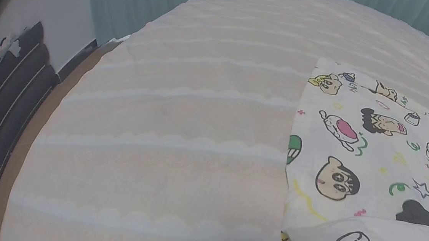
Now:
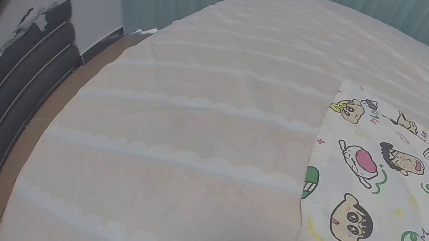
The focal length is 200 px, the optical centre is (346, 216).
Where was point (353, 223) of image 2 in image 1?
[339, 182]
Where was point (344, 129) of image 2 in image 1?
[324, 100]
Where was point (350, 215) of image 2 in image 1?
[335, 175]
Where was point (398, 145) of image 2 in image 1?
[379, 110]
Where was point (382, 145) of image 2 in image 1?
[363, 111]
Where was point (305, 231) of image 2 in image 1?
[292, 192]
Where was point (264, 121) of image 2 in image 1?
[244, 100]
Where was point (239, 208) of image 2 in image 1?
[226, 178]
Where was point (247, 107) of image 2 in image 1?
[227, 90]
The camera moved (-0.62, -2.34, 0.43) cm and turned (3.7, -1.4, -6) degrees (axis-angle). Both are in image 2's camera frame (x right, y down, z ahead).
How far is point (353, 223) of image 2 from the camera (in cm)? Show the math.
Same point in image 1: (339, 182)
Lens distortion: small
With the camera's turn undone = (339, 182) rotated by (-3.7, 1.4, 6) degrees = (347, 195)
Parallax in y = 195 − 223 = -28 px
Pixels from centre = 195 − 216 = -21 px
Depth = (focal length × move down − pixels from centre × move ahead) ÷ parallax = (200 × (-2.34) − (-21) × 0.43) ÷ (-28) = (-468 − (-9.03)) ÷ (-28) = -458.97 ÷ (-28) = 16.4 cm
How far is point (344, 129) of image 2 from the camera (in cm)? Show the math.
Same point in image 1: (324, 100)
Lens distortion: too large to triangulate
Depth ≈ 22.1 cm
